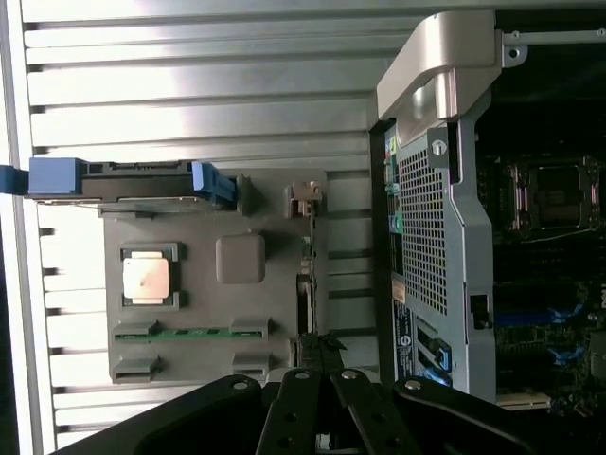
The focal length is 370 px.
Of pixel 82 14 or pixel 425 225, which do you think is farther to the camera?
pixel 82 14

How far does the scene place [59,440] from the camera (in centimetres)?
37.4

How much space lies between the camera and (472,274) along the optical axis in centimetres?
20.8

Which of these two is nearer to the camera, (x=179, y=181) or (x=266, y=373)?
(x=179, y=181)

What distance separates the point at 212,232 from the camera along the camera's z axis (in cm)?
36.5

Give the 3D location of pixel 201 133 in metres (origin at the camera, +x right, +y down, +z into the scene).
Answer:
(-0.100, -0.098, 0.368)

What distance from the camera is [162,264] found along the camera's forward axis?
1.143 feet

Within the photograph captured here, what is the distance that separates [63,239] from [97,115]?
12.8cm

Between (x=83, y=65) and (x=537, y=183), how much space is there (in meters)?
0.459

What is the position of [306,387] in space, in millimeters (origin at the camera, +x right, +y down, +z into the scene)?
(1, 42, 99)

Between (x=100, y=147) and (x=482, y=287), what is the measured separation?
1.179 ft

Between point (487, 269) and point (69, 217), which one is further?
point (69, 217)

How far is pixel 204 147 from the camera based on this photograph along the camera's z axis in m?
0.369

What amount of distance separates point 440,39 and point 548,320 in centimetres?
29.3

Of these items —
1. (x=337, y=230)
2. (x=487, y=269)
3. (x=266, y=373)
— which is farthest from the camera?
(x=337, y=230)

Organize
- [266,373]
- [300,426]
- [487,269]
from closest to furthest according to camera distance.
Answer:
1. [300,426]
2. [487,269]
3. [266,373]

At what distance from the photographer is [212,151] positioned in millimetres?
369

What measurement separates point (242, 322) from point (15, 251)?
9.30 inches

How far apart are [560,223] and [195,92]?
379 mm

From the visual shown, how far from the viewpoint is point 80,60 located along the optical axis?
36.5 cm

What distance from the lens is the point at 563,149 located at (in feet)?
1.176

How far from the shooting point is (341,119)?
1.218 ft

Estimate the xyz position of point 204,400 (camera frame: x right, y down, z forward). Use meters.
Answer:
(-0.024, 0.042, 0.092)
